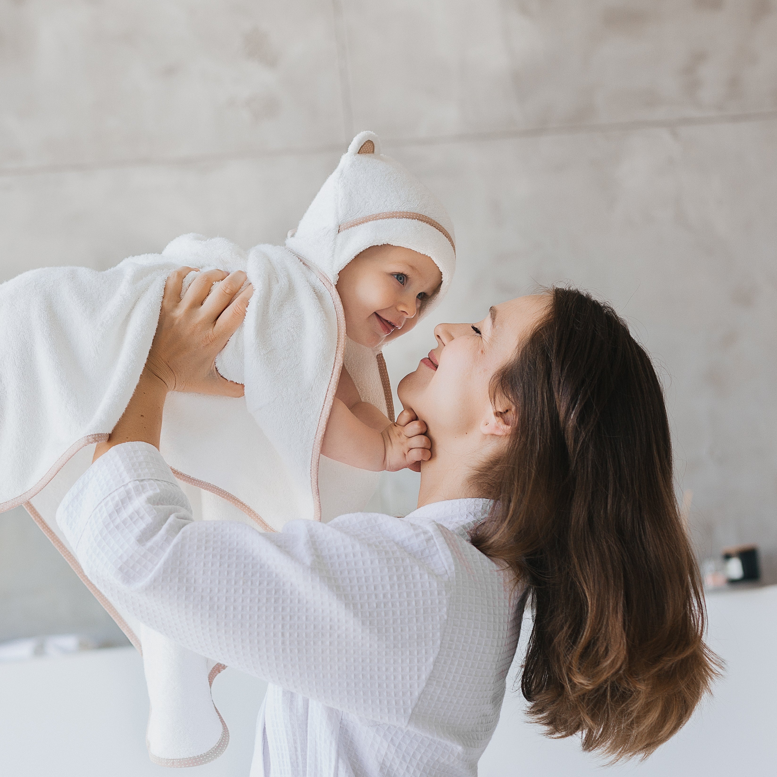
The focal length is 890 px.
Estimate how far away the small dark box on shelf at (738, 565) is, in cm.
258.4
